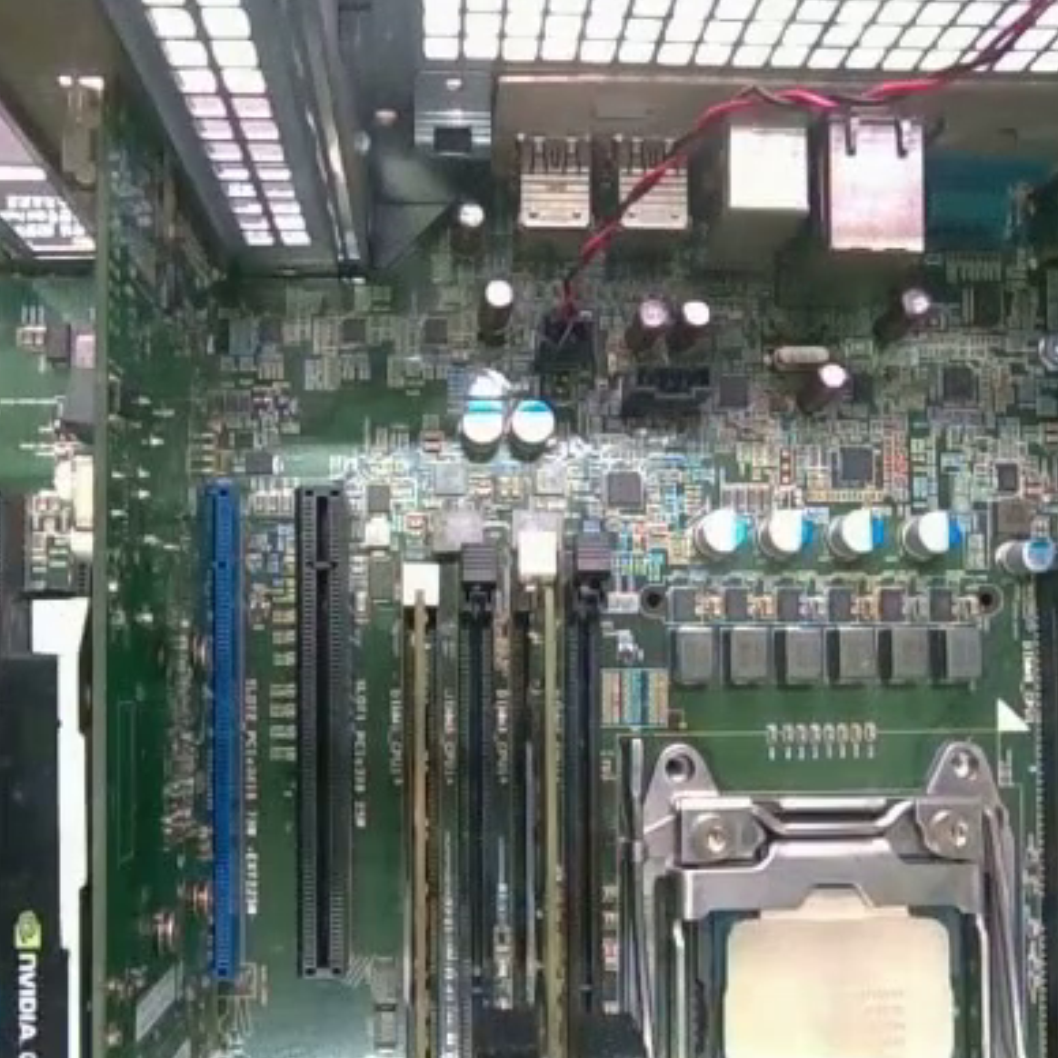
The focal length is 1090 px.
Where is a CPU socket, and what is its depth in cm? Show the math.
Pixel: (841, 1013)
Endpoints: (628, 963), (1021, 963)
Apparent size = 1021 − 628 = 393 px
True size ≈ 7.5 cm
Depth = focal length × true size ÷ apparent size = 1090 × 7.5 ÷ 393 = 20.8 cm
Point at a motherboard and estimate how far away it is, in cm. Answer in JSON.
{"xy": [437, 388], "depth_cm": 20.9}
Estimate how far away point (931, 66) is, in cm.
17.5
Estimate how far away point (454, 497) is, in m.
0.208
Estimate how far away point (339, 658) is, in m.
0.203
